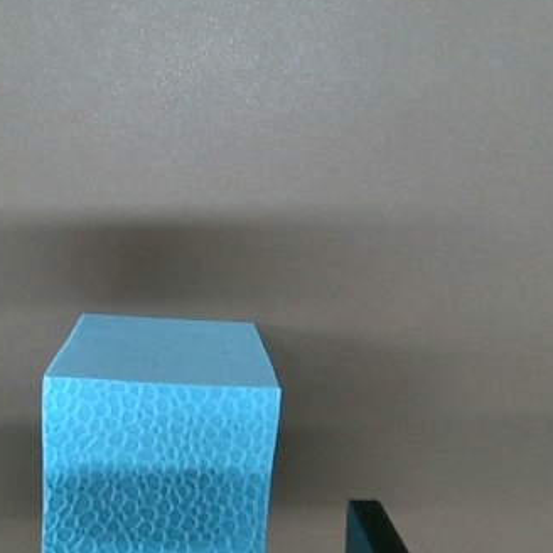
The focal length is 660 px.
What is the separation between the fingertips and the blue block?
1.1 inches
